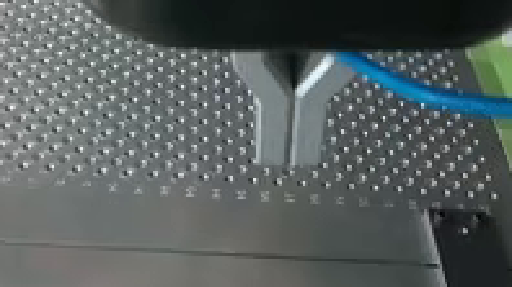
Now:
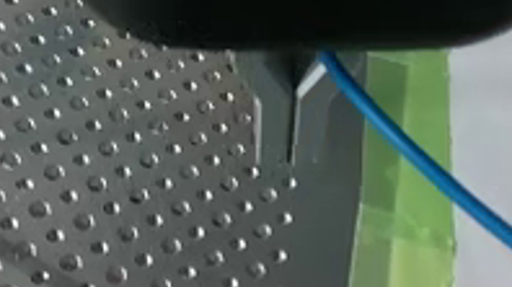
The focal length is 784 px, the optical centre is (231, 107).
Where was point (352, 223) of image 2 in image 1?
out of view
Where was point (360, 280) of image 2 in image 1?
out of view
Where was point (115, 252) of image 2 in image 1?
out of view
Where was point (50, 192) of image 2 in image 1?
out of view
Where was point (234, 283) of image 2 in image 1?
out of view
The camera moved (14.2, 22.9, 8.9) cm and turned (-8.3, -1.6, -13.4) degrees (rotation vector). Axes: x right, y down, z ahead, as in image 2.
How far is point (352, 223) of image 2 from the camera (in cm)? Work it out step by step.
In image 1: out of view, so can't triangulate
Depth by eye ≈ 38.1 cm
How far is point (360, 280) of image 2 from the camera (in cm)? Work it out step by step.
In image 1: out of view, so can't triangulate
Depth by eye ≈ 36.5 cm
